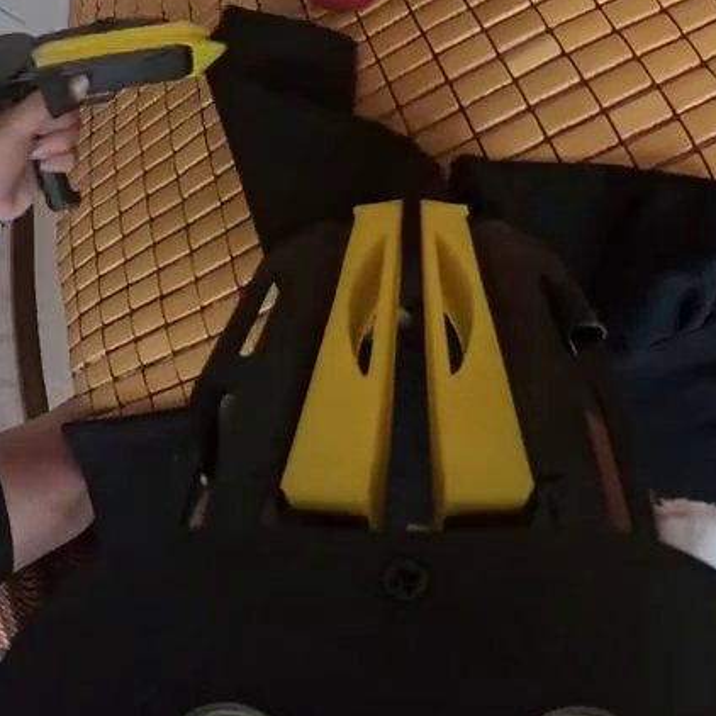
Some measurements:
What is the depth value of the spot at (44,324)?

147.5 centimetres

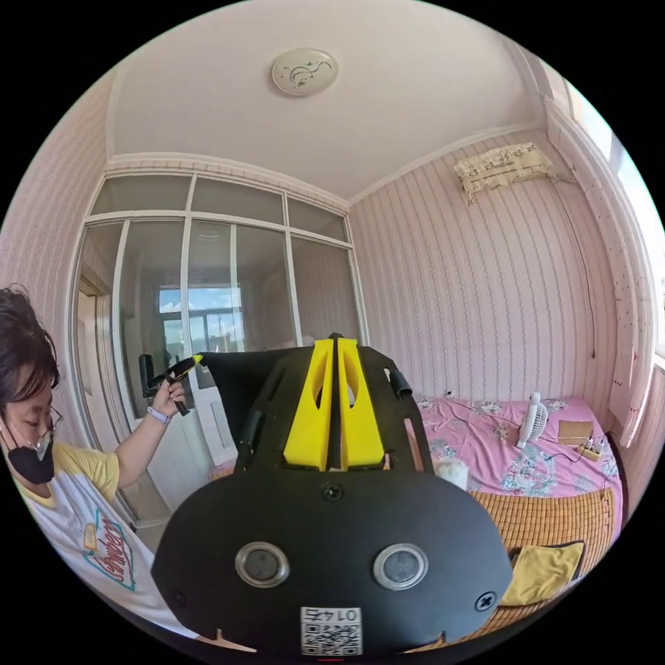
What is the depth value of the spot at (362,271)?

220.1 centimetres

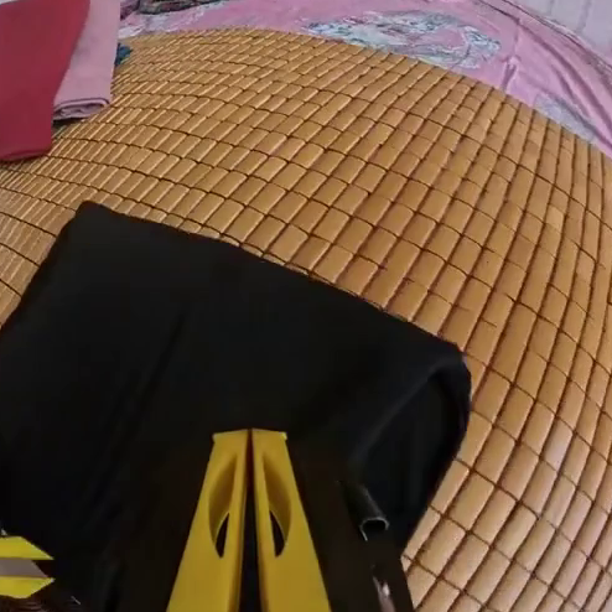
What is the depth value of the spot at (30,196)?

38.6 centimetres

